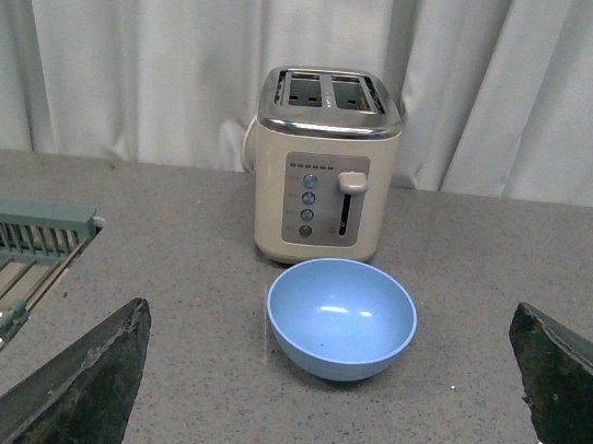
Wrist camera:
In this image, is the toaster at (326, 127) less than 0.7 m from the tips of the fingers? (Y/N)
Y
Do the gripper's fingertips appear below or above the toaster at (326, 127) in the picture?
below
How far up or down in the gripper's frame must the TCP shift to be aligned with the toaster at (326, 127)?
0.055 m down
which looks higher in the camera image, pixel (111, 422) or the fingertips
the fingertips
